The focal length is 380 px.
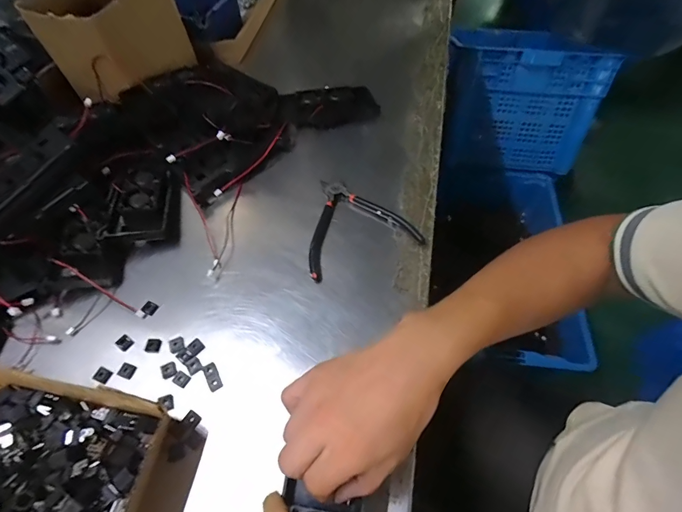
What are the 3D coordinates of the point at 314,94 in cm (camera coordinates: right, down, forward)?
(-3.8, -23.8, 56.1)

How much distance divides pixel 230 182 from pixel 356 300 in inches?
9.37

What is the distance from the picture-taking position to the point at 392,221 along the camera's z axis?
449 millimetres

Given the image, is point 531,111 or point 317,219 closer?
point 317,219

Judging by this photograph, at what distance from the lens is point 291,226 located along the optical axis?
0.462 metres

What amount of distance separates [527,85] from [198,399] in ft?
3.522

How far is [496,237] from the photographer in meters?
1.245

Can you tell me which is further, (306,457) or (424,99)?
(424,99)

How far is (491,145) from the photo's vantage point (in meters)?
1.146

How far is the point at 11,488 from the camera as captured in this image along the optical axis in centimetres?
28.0

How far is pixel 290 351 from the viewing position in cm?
37.3

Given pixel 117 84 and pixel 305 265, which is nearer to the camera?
pixel 305 265

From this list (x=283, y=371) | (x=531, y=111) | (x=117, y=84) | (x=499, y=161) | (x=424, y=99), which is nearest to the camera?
(x=283, y=371)

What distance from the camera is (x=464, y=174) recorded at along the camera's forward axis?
1214mm

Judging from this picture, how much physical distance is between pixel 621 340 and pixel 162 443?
0.923 m

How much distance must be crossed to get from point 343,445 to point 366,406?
27 mm

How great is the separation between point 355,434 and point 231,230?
30.1 centimetres

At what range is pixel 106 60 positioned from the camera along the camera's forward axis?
0.492m

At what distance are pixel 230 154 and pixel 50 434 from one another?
13.82 inches

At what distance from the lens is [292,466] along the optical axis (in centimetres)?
25.9

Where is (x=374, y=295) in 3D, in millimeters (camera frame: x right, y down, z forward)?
(35, 42, 400)

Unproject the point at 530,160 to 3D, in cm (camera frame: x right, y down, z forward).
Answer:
(56.8, -28.7, 114.2)

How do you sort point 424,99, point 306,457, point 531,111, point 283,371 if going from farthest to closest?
point 531,111 → point 424,99 → point 283,371 → point 306,457
